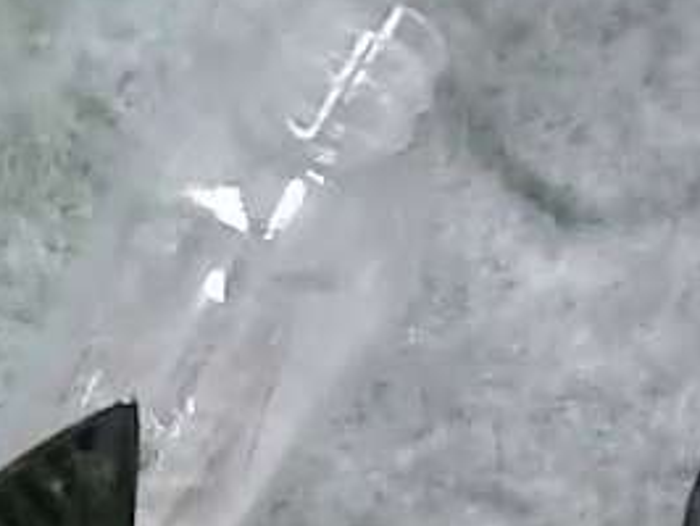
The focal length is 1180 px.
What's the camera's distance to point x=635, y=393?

20.3 cm from the camera.

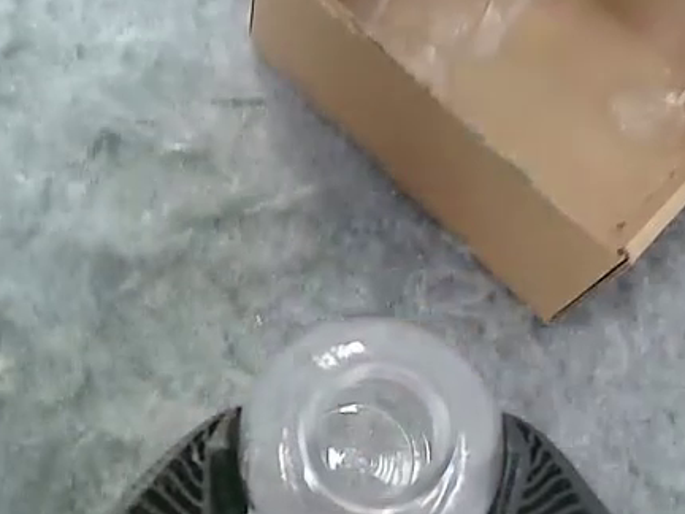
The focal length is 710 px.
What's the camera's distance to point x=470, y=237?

25.5 cm from the camera.

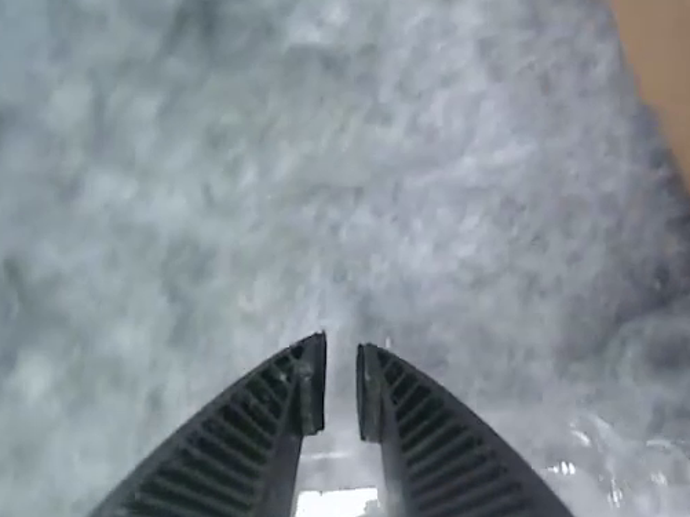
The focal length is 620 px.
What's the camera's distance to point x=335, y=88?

12.7 cm from the camera.

